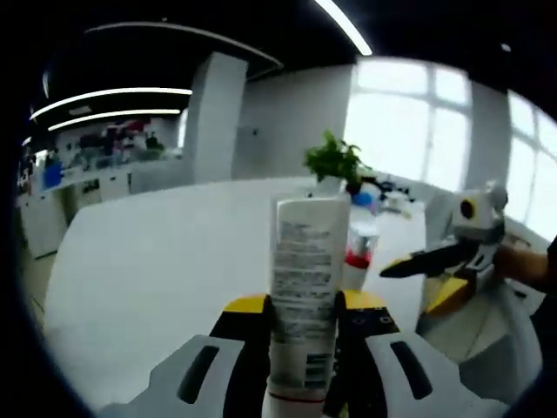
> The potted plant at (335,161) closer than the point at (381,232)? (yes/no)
no
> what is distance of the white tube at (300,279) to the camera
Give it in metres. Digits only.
0.10
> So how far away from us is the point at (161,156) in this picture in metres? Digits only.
2.48
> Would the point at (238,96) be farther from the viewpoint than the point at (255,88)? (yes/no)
no
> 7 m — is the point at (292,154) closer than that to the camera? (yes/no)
yes
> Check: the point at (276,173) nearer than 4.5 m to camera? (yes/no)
yes
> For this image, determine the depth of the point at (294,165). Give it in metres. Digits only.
2.69
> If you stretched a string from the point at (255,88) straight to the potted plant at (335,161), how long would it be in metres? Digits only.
2.85
